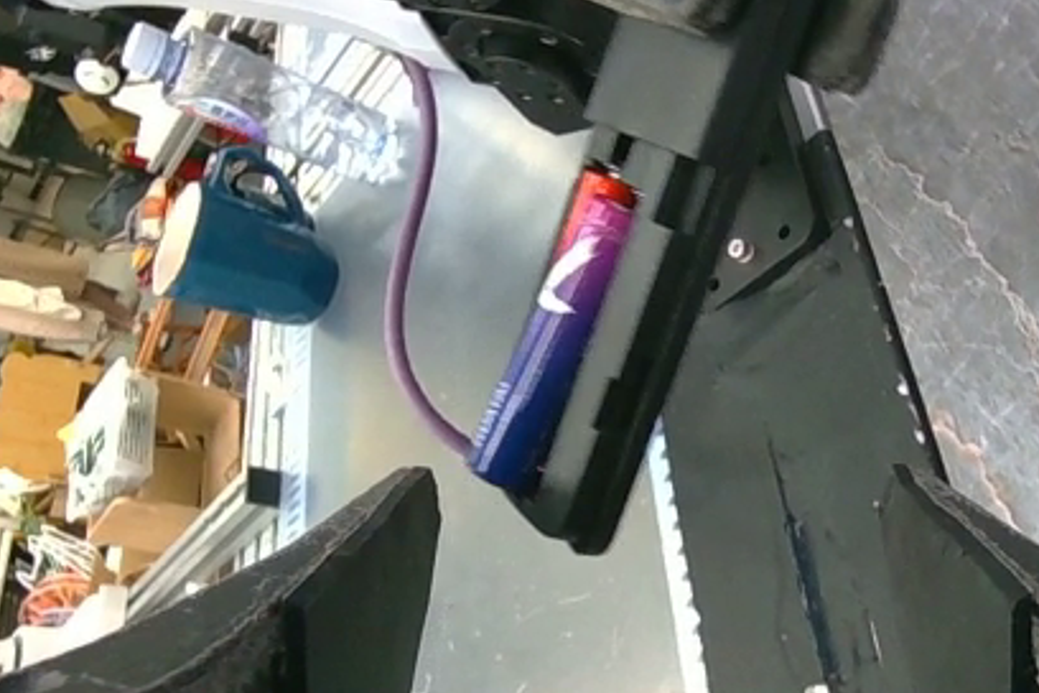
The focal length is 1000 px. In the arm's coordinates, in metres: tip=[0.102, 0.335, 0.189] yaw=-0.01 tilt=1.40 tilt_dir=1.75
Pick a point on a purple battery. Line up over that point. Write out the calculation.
Purple battery: at (530, 398)
Going straight down, the gripper lands at: (655, 485)
Offset right in the picture: about 0.001 m
Offset up in the picture: about 0.007 m
Picture right, in the arm's axes = (cos(yaw), sin(yaw)) = (cos(-0.01), sin(-0.01)) = (1.000, -0.010)
Picture up, in the arm's axes = (-sin(yaw), cos(yaw)) = (0.010, 1.000)
Move = offset right * picture right + offset up * picture up = 0.001 * (1.000, -0.010) + 0.007 * (0.010, 1.000) = (0.001, 0.007) m
Goal = tip + move = (0.102, 0.335) + (0.001, 0.007) = (0.103, 0.342) m
Distance to move = sqrt(0.001^2 + 0.007^2) = 0.007 m
Already lined up (within 0.02 m)? 0.007 < 0.02, so yes
